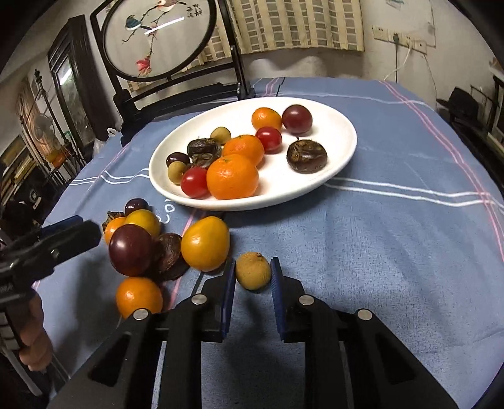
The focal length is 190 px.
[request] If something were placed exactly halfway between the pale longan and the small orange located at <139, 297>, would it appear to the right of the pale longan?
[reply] no
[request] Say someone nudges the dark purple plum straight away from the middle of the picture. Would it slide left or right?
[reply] left
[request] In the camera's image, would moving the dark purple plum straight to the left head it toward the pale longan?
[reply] no
